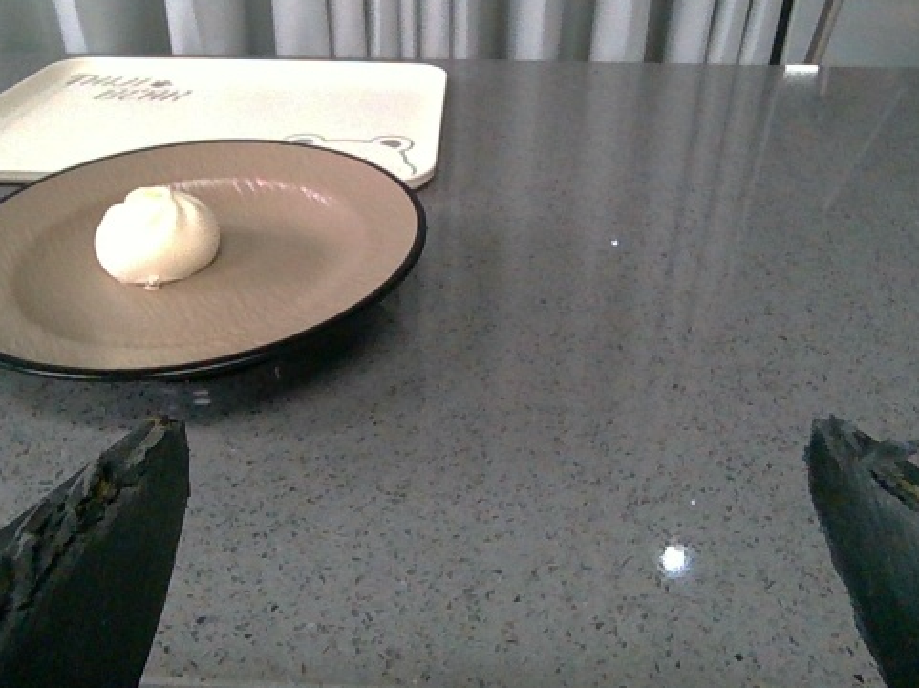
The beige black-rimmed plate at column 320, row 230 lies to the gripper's left.
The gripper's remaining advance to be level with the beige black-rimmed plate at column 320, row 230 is two hundred eighty-eight millimetres.
